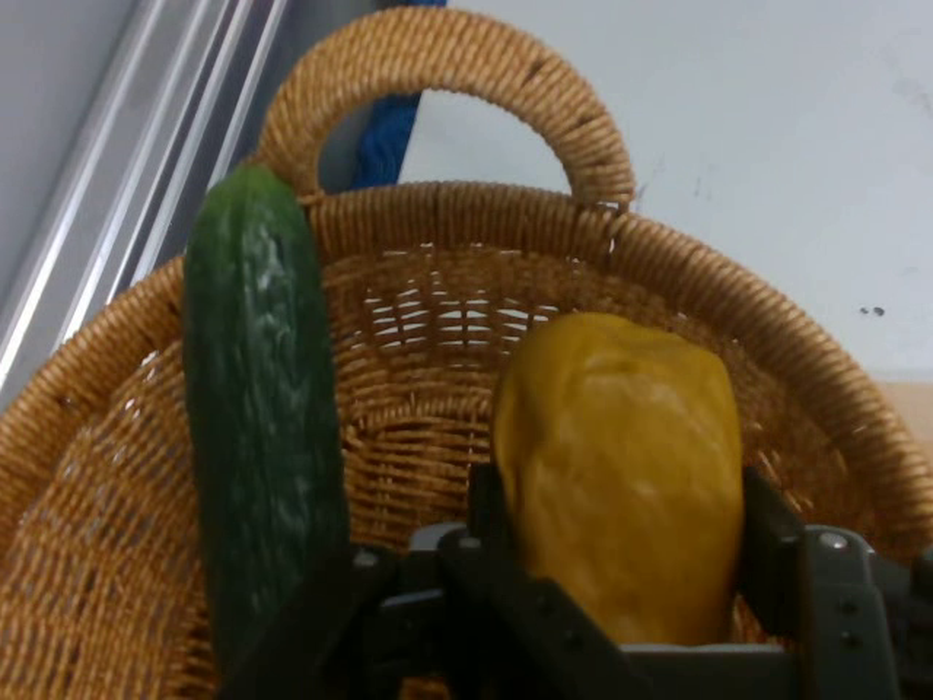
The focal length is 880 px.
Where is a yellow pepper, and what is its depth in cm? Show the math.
Pixel: (617, 444)
Edges: (503, 479), (741, 479)
Apparent size = 741 − 503 = 238 px
Actual size ≈ 4.2 cm
Depth = focal length × actual size ÷ apparent size = 880 × 4.2 ÷ 238 = 15.5 cm
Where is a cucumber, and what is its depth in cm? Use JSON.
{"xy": [260, 401], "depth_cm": 21.2}
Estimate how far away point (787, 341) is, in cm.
22.4
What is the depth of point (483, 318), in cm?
28.4
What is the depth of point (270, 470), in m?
0.209
